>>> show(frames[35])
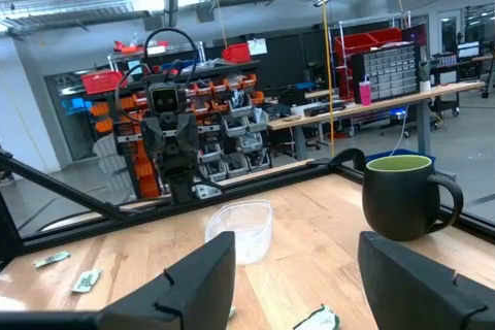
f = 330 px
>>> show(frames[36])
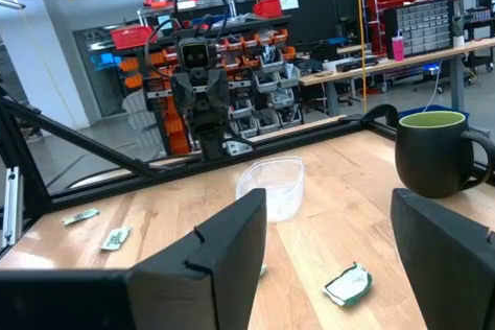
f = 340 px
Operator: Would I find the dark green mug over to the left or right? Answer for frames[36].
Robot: right
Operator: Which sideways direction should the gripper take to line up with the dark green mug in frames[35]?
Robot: right
